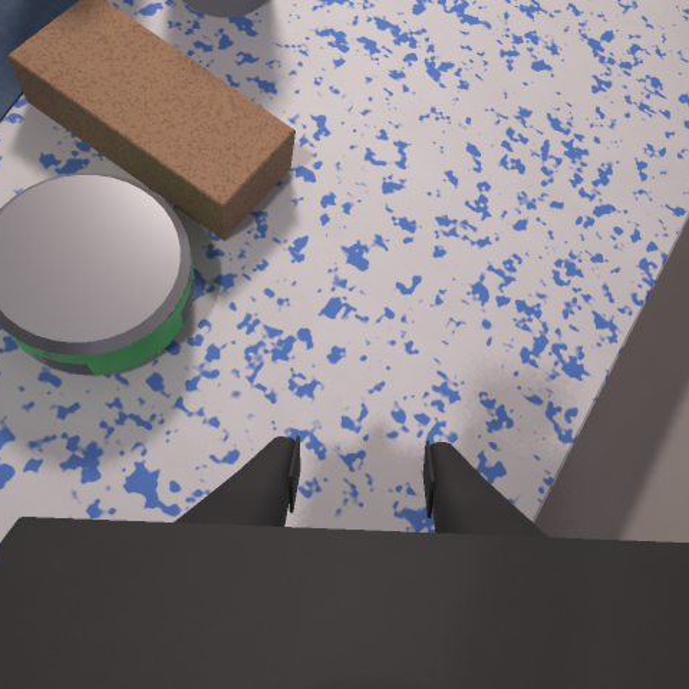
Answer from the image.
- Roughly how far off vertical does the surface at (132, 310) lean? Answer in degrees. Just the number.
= 90
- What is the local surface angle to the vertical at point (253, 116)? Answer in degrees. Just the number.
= 90
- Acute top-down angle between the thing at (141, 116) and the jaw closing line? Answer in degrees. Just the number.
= 32
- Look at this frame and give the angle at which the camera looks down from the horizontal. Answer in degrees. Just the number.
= 68
